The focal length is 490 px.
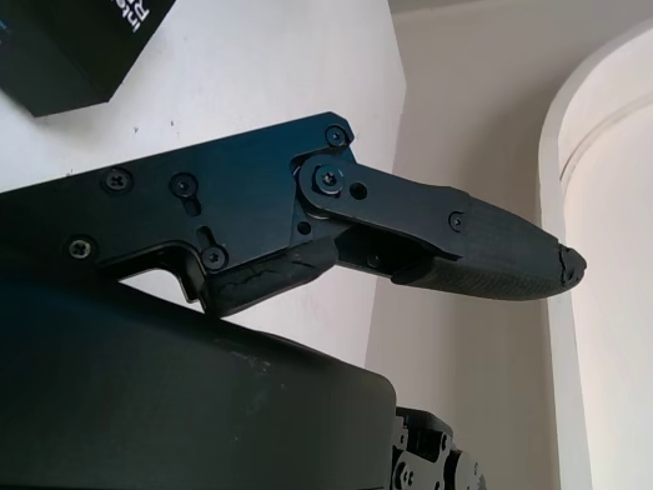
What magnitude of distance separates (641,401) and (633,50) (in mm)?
663

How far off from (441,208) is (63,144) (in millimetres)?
195

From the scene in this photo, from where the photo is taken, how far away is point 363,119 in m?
0.648

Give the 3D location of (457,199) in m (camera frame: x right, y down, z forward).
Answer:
(0.027, -0.009, 0.099)

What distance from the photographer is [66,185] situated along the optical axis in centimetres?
7.5

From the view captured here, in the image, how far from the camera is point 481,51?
124.3cm

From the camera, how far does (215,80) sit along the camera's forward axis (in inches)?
13.20

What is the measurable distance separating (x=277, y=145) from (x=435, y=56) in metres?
1.324

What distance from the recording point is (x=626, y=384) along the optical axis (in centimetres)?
73.7

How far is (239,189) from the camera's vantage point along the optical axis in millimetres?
84

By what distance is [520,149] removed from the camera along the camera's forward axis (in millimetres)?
1046

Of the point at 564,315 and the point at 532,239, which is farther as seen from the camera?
the point at 564,315

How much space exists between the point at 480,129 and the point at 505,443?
0.680 metres

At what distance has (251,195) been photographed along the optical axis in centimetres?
8.4

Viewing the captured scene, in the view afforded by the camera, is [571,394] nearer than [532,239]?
No

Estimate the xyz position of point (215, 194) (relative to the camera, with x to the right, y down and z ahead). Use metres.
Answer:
(-0.018, -0.008, 0.082)

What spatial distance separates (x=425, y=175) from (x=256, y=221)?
3.419 ft

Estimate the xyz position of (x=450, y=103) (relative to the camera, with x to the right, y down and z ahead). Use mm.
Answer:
(301, -344, 1180)

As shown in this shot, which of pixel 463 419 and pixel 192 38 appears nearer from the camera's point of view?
pixel 192 38

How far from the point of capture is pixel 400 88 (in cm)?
85.2

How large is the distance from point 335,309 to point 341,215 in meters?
0.474

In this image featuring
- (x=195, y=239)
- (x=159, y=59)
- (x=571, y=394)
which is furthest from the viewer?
(x=571, y=394)

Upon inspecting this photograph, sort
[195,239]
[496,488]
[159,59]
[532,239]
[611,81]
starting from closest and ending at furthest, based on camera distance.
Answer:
[195,239]
[532,239]
[159,59]
[496,488]
[611,81]
